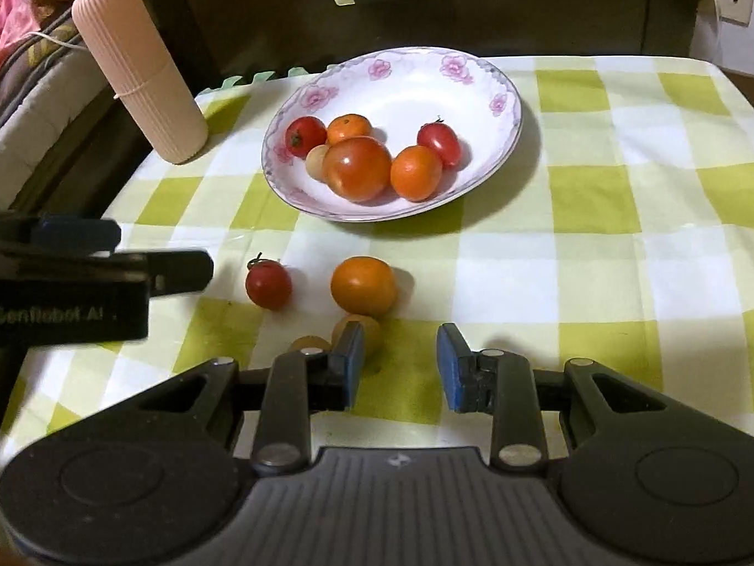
Ignore everything else; how wide is the small orange at (417, 169)?
Answer: 1.2 inches
What's the range from the camera to the cherry tomato at (436, 136)?
Answer: 10.2 inches
